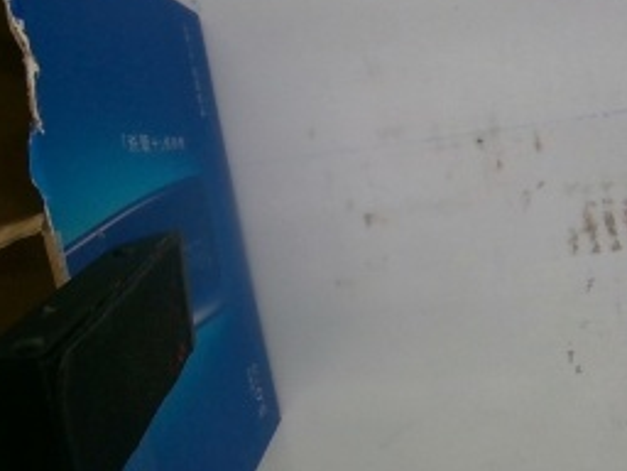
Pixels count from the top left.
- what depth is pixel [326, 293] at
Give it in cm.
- Around 32.0 cm.
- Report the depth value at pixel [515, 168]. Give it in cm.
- Around 28.5 cm.
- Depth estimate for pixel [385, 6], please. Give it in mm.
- Around 281 mm.
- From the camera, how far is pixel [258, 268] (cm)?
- Around 32.4 cm.
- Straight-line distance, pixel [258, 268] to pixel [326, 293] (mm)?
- Around 43 mm.
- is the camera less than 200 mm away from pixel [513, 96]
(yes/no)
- No.
